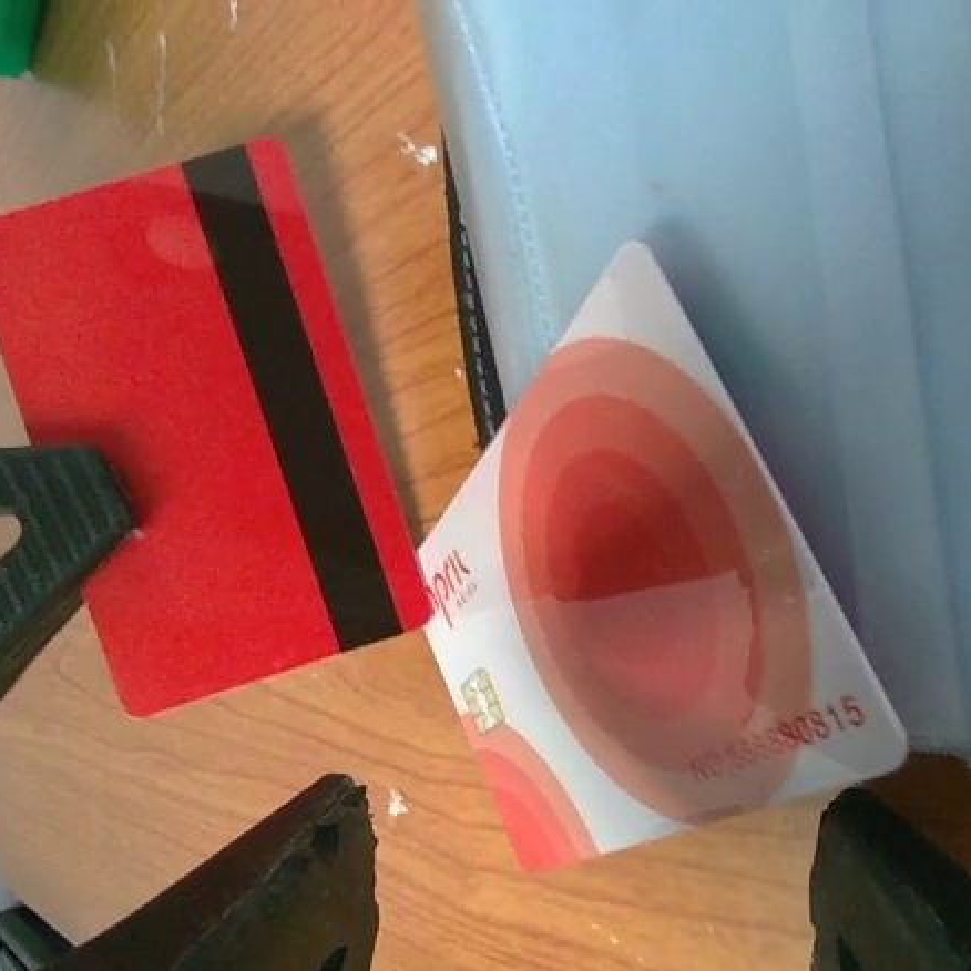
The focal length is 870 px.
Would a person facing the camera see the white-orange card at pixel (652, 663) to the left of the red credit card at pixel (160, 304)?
Yes

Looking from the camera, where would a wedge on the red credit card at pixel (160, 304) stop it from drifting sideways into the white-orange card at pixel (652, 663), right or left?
Right

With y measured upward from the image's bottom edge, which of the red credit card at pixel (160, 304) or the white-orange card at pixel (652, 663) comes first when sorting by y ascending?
The white-orange card

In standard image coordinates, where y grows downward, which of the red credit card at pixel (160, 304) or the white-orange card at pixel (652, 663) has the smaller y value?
The red credit card

